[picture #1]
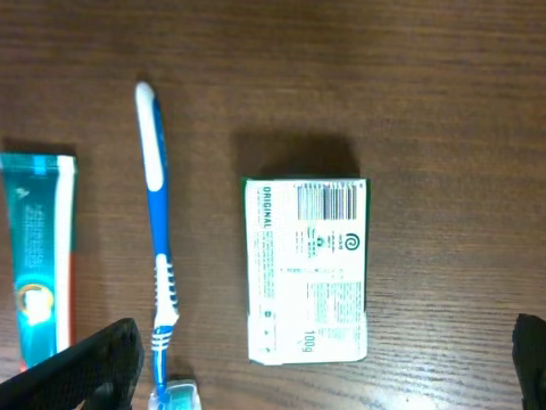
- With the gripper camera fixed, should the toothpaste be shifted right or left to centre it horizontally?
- Right
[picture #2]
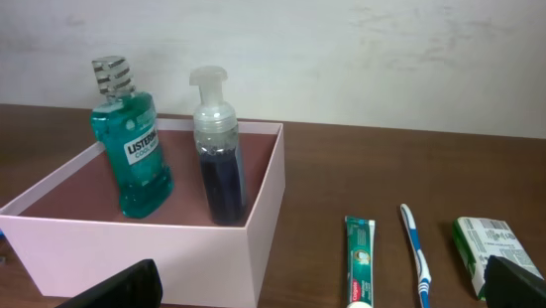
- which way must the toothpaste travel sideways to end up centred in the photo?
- Left
